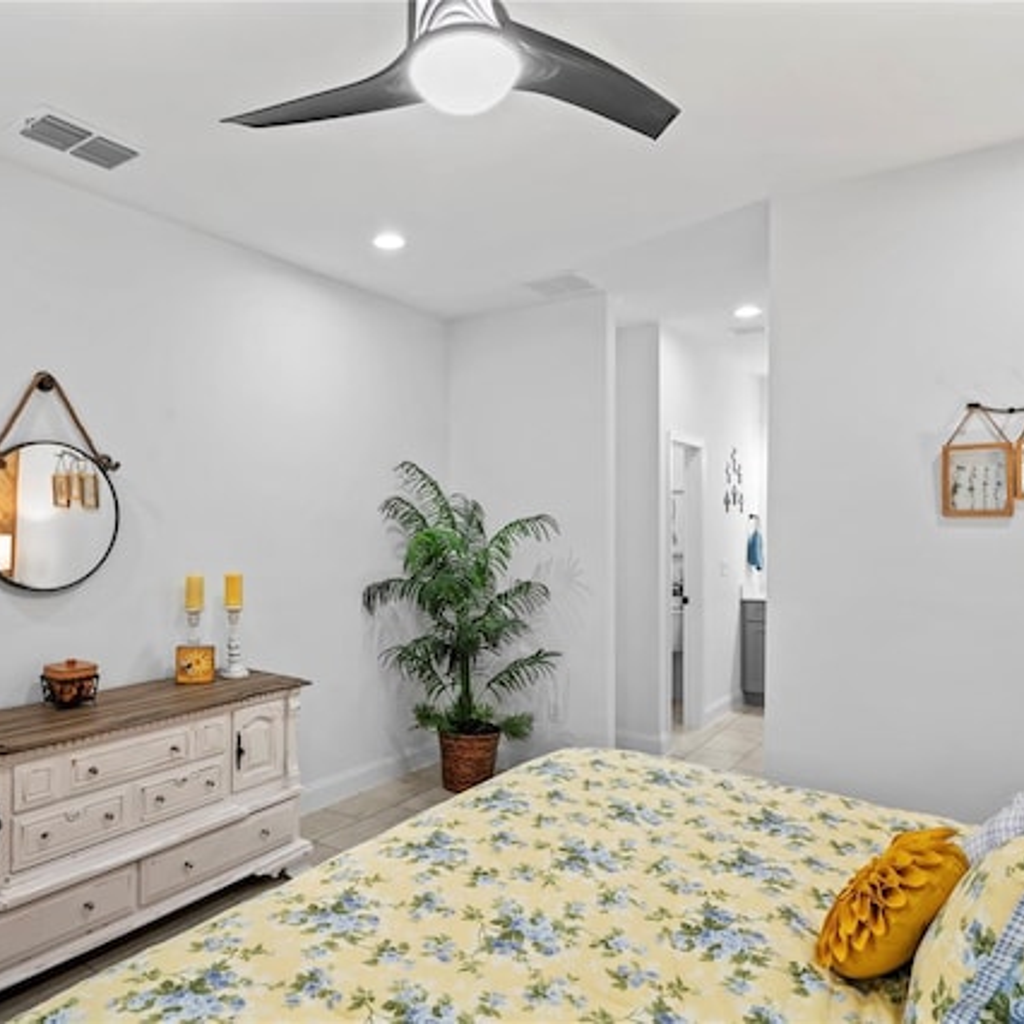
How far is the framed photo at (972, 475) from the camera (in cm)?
270.5
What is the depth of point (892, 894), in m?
1.373
